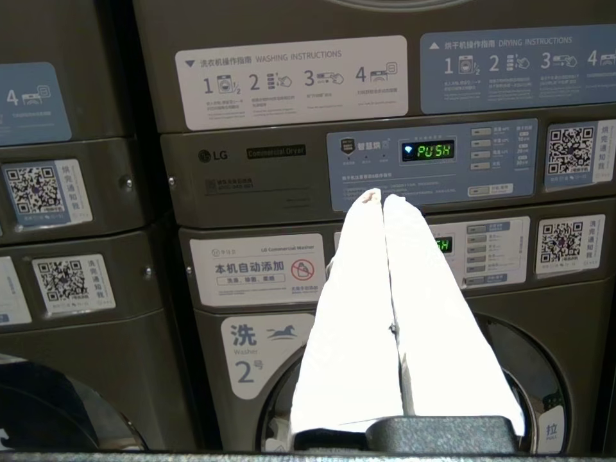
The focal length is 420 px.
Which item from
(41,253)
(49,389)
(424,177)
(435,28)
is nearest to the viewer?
(435,28)

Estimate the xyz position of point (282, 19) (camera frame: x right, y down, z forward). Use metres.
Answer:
(-0.028, -0.249, 0.500)

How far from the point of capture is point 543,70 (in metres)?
0.505

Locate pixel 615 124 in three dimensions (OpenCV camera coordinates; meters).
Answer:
(0.416, -0.144, 0.530)

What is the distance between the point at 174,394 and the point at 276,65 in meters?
0.544

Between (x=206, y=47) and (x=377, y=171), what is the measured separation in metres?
0.257

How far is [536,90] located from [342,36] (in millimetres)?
256

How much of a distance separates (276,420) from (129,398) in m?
0.239

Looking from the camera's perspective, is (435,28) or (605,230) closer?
(435,28)

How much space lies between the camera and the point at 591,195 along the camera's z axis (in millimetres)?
560

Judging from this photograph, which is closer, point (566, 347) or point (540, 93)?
point (540, 93)

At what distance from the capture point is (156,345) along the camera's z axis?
2.222 feet

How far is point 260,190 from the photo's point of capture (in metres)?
0.564

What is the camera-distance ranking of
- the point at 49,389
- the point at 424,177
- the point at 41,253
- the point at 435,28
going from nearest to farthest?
the point at 435,28 < the point at 424,177 < the point at 41,253 < the point at 49,389

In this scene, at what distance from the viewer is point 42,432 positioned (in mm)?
723

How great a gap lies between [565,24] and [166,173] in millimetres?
577

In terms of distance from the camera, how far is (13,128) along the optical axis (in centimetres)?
56.0

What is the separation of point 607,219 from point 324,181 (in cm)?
41.8

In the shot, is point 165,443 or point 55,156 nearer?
point 55,156

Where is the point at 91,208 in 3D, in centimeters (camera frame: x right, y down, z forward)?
(-29.1, -3.1, 59.5)

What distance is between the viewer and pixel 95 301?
0.639m

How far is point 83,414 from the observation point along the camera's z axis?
70.7cm

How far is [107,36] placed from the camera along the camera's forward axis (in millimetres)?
555
